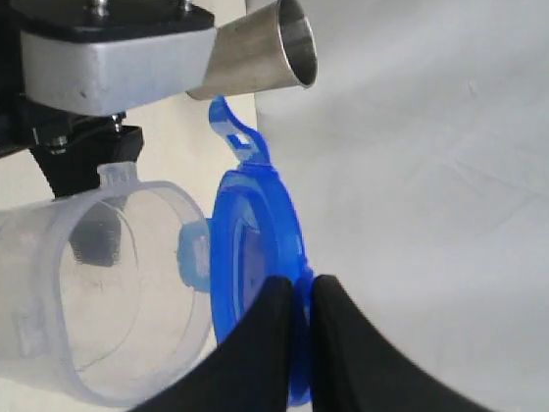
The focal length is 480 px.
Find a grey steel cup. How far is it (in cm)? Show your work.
Position in the image: (265, 51)
Edges: (245, 16), (254, 91)
Size in pixels = sqrt((254 - 245)^2 + (91 - 16)^2) = 76 px
Physical size: about 7.0 cm
Depth = focal length * physical size / size in pixels = 480 * 7.0 / 76 = 44.2 cm
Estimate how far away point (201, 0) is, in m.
0.569
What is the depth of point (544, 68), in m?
0.495
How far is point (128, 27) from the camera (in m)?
0.137
